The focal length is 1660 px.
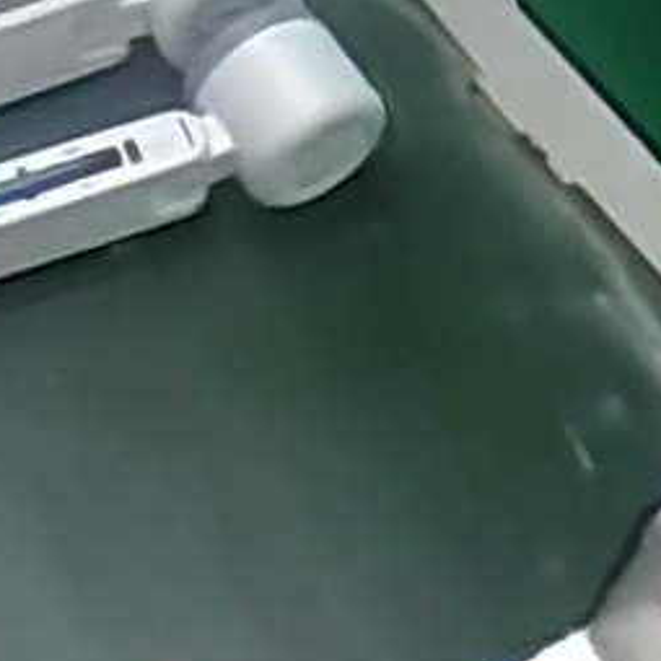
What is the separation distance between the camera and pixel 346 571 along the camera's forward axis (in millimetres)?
543

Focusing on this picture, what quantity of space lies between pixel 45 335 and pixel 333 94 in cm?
13.1

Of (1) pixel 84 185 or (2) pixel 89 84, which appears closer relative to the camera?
(1) pixel 84 185

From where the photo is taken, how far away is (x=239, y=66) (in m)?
0.583

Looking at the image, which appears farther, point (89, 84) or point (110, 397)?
point (89, 84)

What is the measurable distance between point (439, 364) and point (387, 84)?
108mm

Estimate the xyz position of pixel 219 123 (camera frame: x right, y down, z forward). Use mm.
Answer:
(-39, -72, 576)

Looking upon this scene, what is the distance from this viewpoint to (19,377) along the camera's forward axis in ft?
1.832

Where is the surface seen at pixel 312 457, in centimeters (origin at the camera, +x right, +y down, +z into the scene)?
(-0.6, 4.2, 56.2)

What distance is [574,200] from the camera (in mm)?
622

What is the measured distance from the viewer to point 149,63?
619 millimetres

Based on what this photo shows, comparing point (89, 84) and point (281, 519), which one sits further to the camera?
point (89, 84)

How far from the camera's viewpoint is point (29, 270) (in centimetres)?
57.6

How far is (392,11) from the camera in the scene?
661 millimetres

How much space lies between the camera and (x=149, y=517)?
542 millimetres

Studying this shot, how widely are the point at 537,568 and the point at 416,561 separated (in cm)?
3.9

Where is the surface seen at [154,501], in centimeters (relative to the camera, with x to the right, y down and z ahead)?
(-5.7, 5.6, 54.5)

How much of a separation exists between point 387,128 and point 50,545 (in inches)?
7.71

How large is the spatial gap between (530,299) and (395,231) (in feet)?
0.177

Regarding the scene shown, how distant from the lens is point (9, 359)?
1.843 feet

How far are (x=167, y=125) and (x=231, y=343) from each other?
7.9cm
